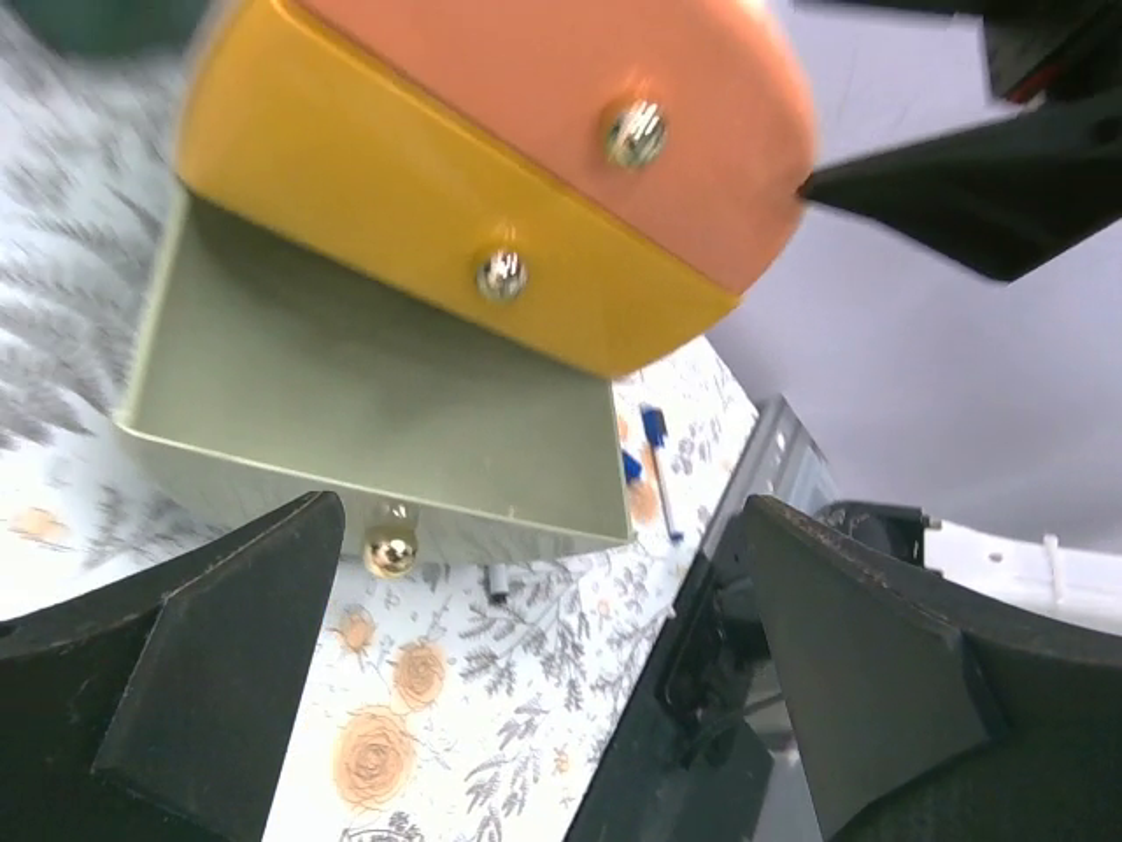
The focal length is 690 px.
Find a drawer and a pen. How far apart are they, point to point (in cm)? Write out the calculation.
Drawer: pixel (305, 135), depth ≈ 21.9 cm
Pen: pixel (653, 416), depth ≈ 53.1 cm
Difference across the image ≈ 18.0 cm
Depth difference = 53.1 - 21.9 = 31.2 cm
Straight-line distance = sqrt(difference across the image^2 + depth difference^2) = sqrt(18.0^2 + 31.2^2) = 36.0 cm
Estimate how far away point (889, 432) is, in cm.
68.2
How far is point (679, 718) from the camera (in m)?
0.431
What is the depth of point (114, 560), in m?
0.260
